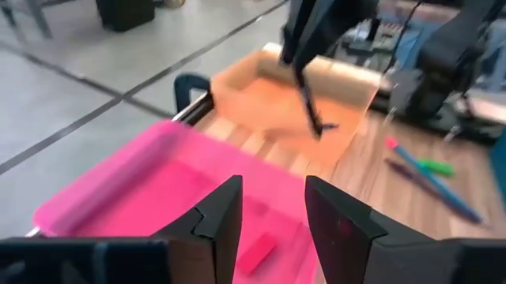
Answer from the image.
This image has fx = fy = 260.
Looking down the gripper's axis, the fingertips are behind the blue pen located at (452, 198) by 22 centimetres.
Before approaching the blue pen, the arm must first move 27 centimetres right and 14 centimetres down.
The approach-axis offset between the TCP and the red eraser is 14 centimetres.
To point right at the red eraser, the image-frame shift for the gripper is down.
